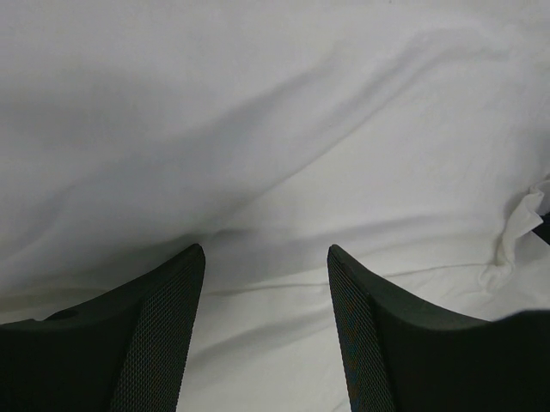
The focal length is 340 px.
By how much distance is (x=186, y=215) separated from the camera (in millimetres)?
142

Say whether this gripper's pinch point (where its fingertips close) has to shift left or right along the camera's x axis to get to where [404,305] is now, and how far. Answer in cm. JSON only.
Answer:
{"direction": "right", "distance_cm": 3.7}

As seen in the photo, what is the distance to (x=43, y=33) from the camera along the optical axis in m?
0.104

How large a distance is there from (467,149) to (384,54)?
107 millimetres

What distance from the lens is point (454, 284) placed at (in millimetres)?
277

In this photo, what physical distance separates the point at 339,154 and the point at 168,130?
9.1cm

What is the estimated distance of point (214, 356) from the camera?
0.167 meters

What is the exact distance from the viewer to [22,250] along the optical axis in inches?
4.47

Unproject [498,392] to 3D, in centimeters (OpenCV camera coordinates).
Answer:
(2.6, 2.1, 3.9)

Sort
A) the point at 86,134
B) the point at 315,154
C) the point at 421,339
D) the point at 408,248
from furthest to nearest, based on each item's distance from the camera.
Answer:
the point at 408,248 > the point at 315,154 > the point at 86,134 > the point at 421,339

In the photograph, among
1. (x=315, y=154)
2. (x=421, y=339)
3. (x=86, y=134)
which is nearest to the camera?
(x=421, y=339)

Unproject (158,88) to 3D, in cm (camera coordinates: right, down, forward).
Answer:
(-4.4, -4.5, 12.5)

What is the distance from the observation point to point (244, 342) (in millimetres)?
175

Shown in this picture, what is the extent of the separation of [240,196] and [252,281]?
45 millimetres

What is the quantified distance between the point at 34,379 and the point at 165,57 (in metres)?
0.110

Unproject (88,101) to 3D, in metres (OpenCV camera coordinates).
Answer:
(-0.065, -0.037, 0.114)

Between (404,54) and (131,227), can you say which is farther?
(404,54)

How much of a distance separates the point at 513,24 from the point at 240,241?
0.863ft

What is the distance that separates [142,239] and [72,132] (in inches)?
1.84

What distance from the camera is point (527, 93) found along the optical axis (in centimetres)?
28.3

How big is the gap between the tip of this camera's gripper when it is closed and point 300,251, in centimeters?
3.6

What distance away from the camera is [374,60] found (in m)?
0.179

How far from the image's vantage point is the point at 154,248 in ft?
0.455

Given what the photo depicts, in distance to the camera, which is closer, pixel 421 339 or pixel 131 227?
pixel 421 339

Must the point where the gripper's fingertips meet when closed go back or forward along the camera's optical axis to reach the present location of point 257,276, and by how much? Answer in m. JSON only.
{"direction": "forward", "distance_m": 0.021}

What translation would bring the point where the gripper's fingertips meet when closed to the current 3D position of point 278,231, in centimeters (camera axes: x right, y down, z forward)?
(0.7, -0.8, 2.0)

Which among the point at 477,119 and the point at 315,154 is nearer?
the point at 315,154
